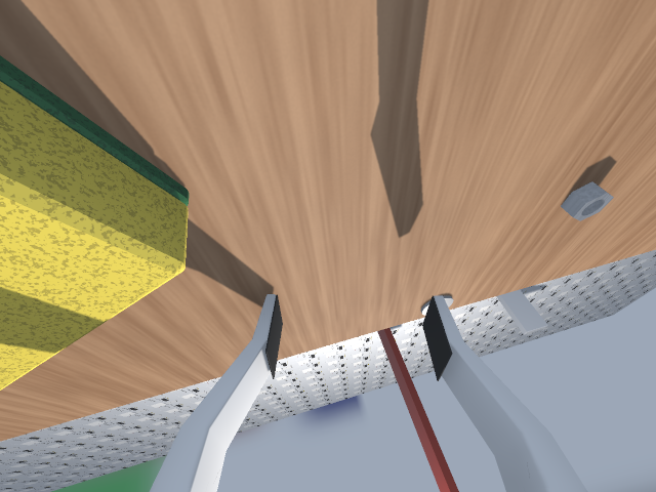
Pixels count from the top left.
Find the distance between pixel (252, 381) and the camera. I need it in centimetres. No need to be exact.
12cm

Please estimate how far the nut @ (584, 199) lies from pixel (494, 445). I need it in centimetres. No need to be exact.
11cm

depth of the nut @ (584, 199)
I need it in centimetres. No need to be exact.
14cm

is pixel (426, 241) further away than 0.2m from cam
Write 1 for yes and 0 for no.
0

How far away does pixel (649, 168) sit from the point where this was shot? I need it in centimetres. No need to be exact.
14cm

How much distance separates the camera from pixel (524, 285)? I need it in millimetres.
221mm

